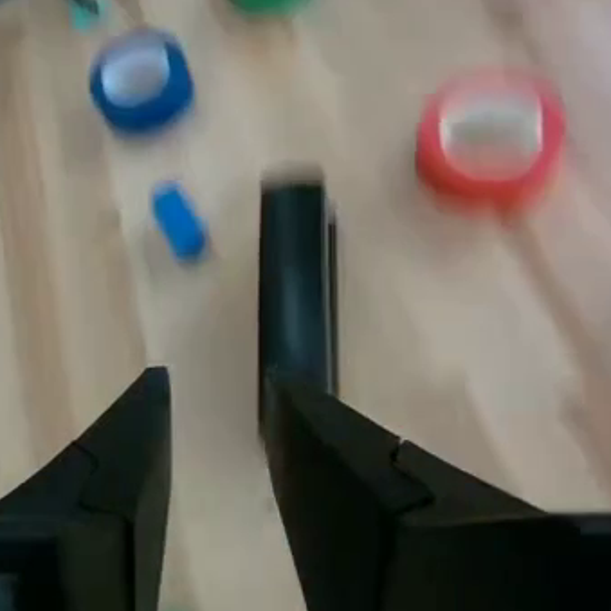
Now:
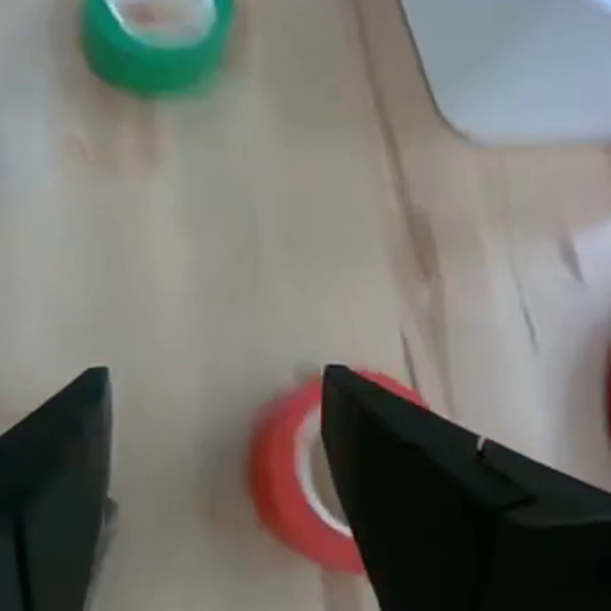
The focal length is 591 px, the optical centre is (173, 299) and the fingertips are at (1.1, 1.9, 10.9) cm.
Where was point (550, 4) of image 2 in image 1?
out of view
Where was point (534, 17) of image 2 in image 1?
out of view
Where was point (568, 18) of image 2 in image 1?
out of view
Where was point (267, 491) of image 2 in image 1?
[434, 174]
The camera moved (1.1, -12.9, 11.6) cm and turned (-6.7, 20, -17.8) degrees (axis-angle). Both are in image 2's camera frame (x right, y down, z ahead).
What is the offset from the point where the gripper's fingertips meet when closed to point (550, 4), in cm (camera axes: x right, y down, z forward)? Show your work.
In image 1: out of view, so can't triangulate
Depth ≈ 20.6 cm
Right of the camera ≈ 13.4 cm
Down from the camera ≈ -10.4 cm
Offset = (right, down, depth) − fingertips = (13.4, -10.4, 20.6) − (1.1, 1.9, 10.9) = (12.3, -12.3, 9.7) cm
Is that point where the fingertips would close? no
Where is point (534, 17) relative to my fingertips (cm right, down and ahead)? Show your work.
In image 1: out of view, so can't triangulate
Depth ≈ 21.4 cm
Right of the camera ≈ 13.3 cm
Down from the camera ≈ -10.4 cm
Offset = (right, down, depth) − fingertips = (13.3, -10.4, 21.4) − (1.1, 1.9, 10.9) = (12.2, -12.3, 10.5) cm
Is that point where the fingertips would close? no
